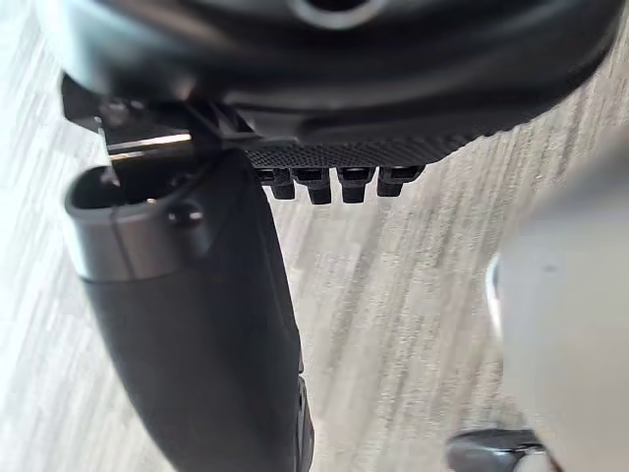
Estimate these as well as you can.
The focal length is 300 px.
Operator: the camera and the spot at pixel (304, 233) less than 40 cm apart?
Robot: no
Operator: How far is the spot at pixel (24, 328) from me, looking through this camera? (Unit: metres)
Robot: 1.103 m
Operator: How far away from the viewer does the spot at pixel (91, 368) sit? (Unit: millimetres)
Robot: 918 mm
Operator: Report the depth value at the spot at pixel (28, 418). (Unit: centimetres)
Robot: 100.6 cm
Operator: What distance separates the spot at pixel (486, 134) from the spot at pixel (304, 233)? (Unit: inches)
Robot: 25.6 in
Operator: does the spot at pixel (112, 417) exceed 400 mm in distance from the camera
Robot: yes
